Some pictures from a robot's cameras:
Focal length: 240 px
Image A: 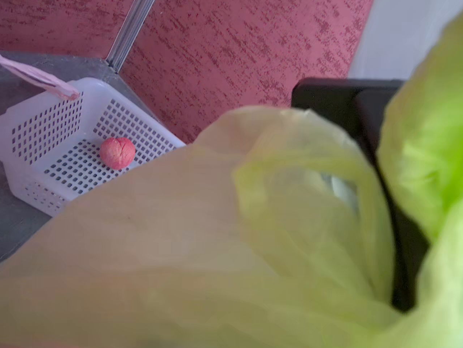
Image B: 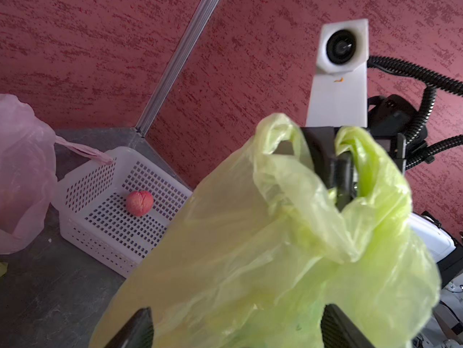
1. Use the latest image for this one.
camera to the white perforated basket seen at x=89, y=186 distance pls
Approx. 52.2 cm
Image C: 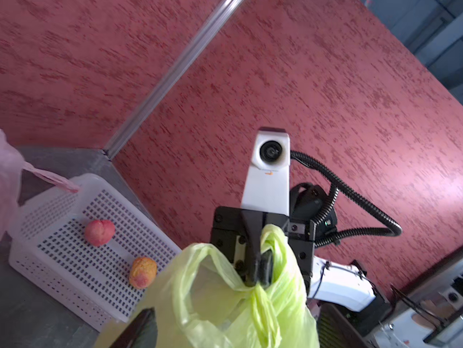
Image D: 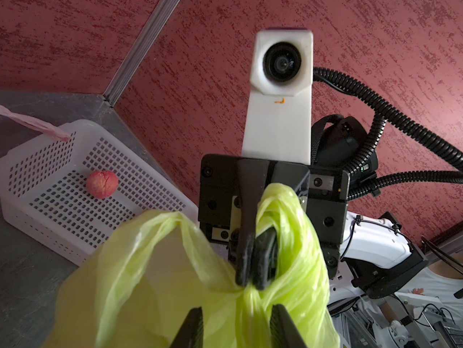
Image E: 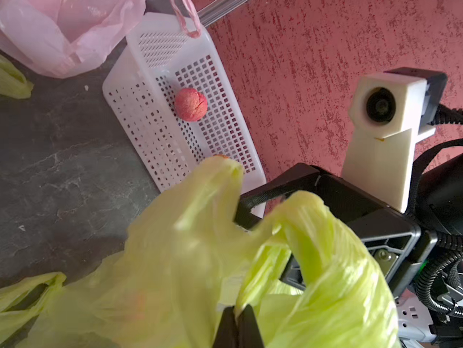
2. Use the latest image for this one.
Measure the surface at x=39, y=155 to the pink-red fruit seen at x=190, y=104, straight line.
Approx. 26.0 cm
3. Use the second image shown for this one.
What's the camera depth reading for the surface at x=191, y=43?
Approx. 83.8 cm
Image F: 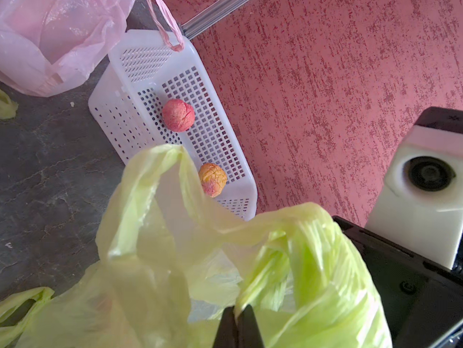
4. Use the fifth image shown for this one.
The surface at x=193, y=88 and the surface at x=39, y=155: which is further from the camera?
The surface at x=193, y=88
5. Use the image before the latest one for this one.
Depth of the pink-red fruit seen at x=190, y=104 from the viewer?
Approx. 46.0 cm
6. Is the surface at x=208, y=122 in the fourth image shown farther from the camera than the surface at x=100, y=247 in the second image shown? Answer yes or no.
Yes
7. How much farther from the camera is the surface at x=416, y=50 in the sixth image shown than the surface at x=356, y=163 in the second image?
48.6 cm
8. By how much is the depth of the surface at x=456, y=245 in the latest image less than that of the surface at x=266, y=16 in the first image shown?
50.9 cm
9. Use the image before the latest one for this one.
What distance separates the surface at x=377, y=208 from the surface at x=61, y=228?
Approx. 28.8 cm
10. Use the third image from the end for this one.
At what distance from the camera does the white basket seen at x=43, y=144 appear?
Approx. 44.1 cm
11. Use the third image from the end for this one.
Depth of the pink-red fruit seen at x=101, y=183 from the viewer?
Approx. 53.5 cm
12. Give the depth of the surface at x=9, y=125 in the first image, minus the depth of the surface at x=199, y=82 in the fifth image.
-19.9 cm
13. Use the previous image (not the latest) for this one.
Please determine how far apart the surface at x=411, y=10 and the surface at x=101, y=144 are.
Approx. 75.9 cm
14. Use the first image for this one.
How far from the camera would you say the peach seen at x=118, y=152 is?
Approx. 47.0 cm
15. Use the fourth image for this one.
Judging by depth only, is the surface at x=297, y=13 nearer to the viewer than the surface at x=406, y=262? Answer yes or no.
No
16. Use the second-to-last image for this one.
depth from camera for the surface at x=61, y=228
Approx. 25.3 cm
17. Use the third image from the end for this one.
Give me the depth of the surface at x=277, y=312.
Approx. 8.6 cm
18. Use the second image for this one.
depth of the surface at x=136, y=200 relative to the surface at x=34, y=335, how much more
Approx. 23.5 cm
